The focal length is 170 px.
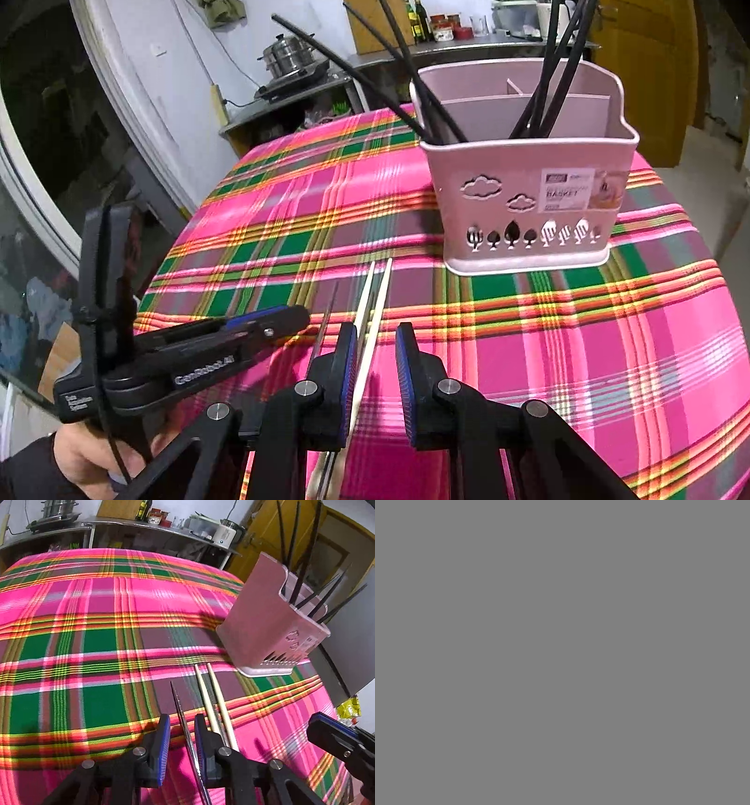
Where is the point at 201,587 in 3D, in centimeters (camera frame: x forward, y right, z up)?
(35.3, 3.2, 14.4)

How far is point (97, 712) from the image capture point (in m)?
0.118

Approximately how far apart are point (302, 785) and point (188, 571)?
1.512 feet

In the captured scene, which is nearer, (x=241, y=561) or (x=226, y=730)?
(x=226, y=730)

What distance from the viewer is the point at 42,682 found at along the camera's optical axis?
0.109 metres

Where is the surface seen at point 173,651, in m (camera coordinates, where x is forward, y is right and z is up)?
(0.193, -0.016, 0.001)

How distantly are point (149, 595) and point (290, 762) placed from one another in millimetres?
309

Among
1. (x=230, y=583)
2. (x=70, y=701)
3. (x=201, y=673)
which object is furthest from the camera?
(x=230, y=583)

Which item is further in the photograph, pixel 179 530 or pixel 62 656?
pixel 179 530

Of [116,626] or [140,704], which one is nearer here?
[140,704]

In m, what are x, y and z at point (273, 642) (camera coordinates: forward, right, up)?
(0.176, 0.098, 0.014)

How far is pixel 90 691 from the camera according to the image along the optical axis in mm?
126

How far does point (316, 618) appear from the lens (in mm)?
228

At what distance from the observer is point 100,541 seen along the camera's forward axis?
983 mm

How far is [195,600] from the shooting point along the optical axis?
29.7 centimetres

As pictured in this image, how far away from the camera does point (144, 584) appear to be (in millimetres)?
273

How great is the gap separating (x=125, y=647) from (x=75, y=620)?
77 millimetres

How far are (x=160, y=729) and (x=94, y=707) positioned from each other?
6.4cm

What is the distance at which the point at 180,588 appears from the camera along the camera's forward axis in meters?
0.312

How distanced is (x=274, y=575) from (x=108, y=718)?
219 millimetres

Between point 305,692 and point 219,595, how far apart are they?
268mm

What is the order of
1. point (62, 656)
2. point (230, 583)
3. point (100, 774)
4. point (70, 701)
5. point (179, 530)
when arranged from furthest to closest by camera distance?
point (179, 530) → point (230, 583) → point (62, 656) → point (70, 701) → point (100, 774)

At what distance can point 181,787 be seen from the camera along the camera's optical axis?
0.100m
